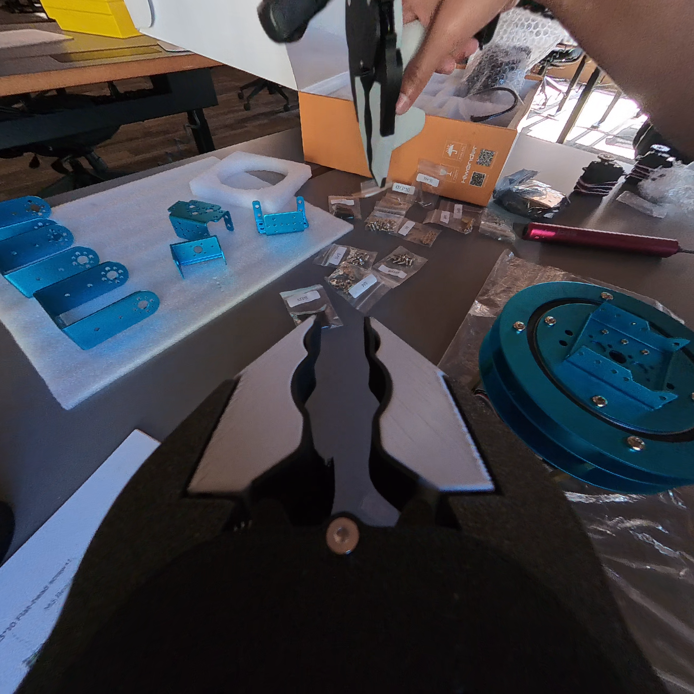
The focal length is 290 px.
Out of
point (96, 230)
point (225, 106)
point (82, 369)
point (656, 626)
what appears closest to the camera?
point (656, 626)

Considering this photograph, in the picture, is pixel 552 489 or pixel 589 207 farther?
pixel 589 207

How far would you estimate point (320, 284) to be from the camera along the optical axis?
289mm

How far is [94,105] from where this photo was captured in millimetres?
802

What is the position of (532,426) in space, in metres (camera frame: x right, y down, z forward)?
(0.094, 0.040, 0.148)

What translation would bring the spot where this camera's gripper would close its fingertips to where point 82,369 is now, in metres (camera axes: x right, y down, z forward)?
(-0.197, 0.031, 0.064)

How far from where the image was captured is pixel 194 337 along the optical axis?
243mm

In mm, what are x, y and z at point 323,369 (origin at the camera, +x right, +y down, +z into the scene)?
(-19, 18, 230)

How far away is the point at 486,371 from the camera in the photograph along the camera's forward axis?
17.2 cm

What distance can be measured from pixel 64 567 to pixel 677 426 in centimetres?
30.5

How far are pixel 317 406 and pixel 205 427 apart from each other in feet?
0.448

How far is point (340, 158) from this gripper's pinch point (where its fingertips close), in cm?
38.2

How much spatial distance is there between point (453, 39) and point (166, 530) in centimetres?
37.0

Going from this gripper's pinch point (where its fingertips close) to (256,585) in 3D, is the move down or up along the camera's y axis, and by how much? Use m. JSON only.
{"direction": "down", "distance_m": 0.052}

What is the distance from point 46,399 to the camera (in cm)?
20.4

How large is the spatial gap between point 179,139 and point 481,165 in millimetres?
2920

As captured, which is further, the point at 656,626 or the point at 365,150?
the point at 365,150

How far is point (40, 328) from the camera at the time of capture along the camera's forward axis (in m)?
0.237

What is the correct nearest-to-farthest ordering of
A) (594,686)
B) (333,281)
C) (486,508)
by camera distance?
1. (594,686)
2. (486,508)
3. (333,281)

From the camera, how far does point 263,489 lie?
64mm

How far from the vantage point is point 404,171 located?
40.1cm

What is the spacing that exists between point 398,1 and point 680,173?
454 mm

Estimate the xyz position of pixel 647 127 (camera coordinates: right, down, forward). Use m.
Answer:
(1.667, -1.216, 1.615)

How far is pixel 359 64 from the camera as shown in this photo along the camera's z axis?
0.274 m

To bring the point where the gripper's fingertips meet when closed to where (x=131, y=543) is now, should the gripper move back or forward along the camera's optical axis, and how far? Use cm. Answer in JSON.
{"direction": "back", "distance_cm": 9.9}

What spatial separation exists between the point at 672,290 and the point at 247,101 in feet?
12.090

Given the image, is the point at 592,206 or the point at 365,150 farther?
the point at 592,206
